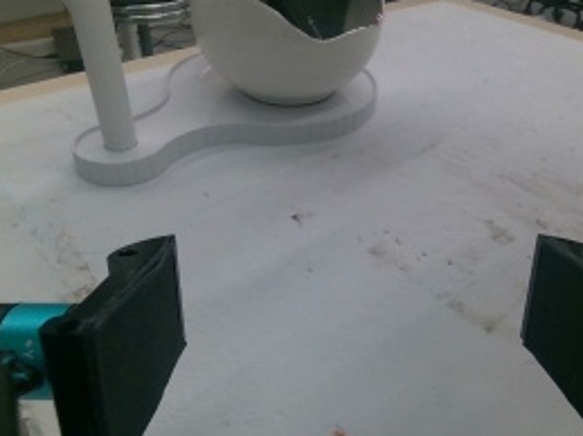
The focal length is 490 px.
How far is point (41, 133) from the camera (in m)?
0.339
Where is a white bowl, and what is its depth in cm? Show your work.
Location: (289, 68)
Edge pixels: (196, 40), (363, 65)
Size in the image = sqrt((363 - 196)^2 + (65 - 40)^2) = 169 px
Real size ≈ 11.6 cm
Depth = focal length * real size / size in the image = 490 * 11.6 / 169 = 33.6 cm
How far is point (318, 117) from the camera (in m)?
0.351
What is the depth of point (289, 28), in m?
0.299
